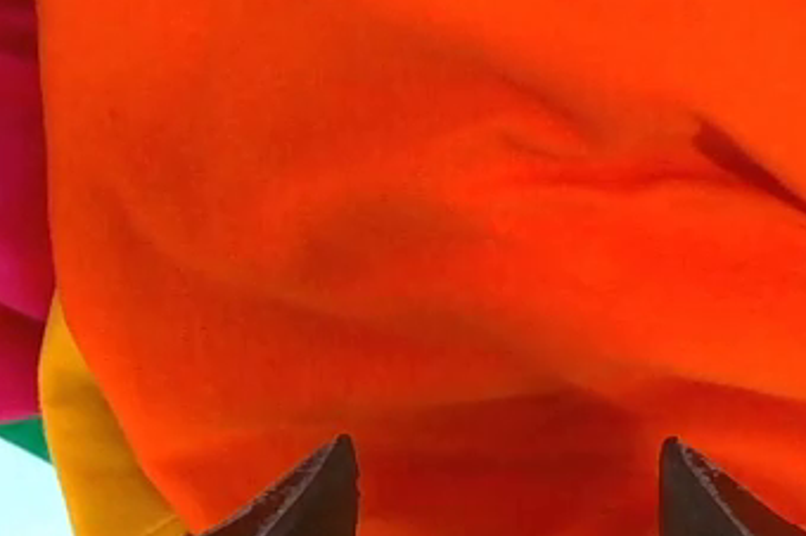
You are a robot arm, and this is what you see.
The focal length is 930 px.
> Tell me the gap between the fingertips and the orange cloth at x=525, y=122. Measure in centimetres.
5.4cm
